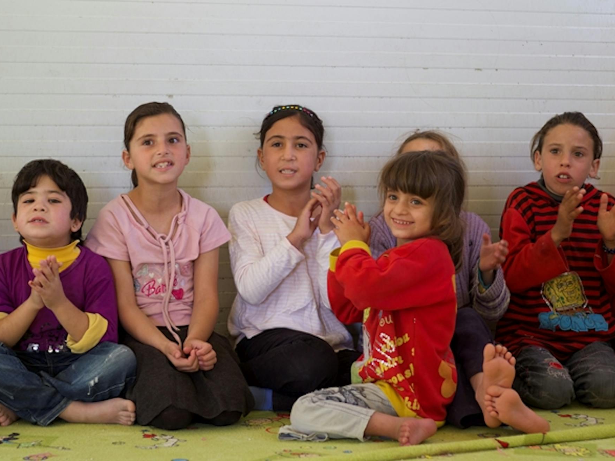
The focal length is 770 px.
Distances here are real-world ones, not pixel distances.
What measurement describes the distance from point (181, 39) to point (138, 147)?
431mm

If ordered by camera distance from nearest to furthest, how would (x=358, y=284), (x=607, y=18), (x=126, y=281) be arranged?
(x=358, y=284) → (x=126, y=281) → (x=607, y=18)

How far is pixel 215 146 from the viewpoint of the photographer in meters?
2.41

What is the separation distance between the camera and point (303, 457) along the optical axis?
1566 millimetres

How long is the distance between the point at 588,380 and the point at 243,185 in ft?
3.78

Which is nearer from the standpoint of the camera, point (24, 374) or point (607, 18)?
point (24, 374)

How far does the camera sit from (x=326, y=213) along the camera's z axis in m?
2.11

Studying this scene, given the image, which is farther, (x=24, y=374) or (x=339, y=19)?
(x=339, y=19)

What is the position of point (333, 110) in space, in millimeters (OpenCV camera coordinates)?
(81, -381, 2445)

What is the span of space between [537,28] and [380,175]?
0.99 metres

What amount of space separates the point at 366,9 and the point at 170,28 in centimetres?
61

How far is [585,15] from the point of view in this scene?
2.55 metres

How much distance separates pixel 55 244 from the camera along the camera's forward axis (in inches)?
79.1

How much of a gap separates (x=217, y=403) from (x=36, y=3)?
133 centimetres

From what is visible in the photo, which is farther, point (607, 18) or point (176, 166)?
point (607, 18)

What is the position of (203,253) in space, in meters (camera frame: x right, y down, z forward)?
(-0.29, 0.06, 2.16)

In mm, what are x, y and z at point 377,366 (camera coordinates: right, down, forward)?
(164, 319, 1806)

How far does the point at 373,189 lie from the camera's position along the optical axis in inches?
98.1

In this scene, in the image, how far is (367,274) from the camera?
5.63 feet

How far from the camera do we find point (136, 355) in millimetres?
1949

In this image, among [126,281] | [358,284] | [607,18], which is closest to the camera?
[358,284]

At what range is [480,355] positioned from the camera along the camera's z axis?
191cm

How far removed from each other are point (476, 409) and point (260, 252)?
2.47 feet
